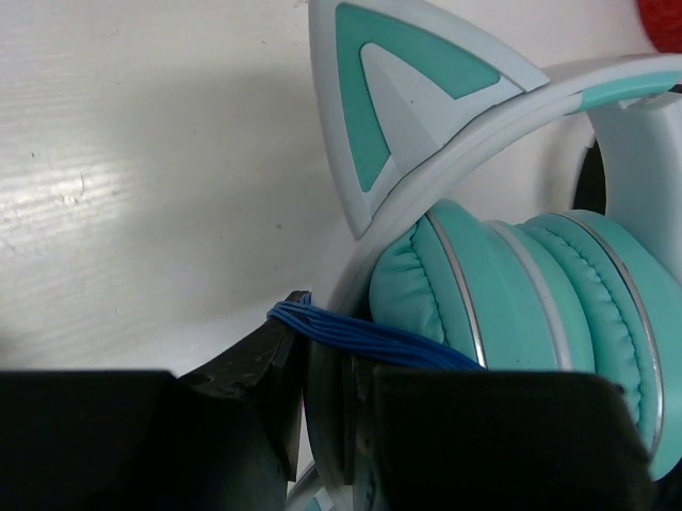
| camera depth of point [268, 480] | 7.2 centimetres |
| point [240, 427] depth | 5.2 centimetres |
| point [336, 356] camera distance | 10.0 centimetres |
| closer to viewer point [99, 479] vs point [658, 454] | point [99, 479] |
